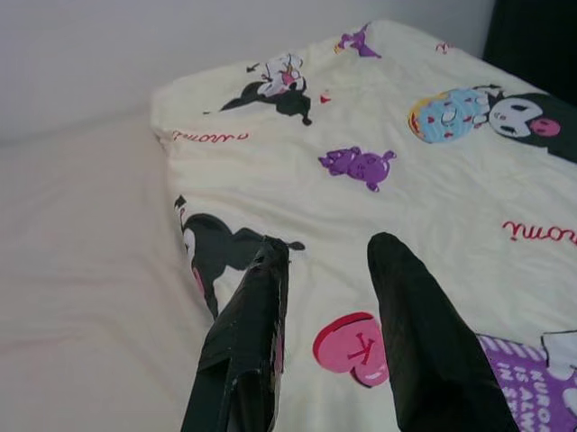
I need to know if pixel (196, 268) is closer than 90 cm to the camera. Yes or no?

Yes

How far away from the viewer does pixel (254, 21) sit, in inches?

33.9

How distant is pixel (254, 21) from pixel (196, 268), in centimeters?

66.0

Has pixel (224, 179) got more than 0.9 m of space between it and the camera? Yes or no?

No

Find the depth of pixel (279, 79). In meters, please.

0.761

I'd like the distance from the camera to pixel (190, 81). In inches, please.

31.9

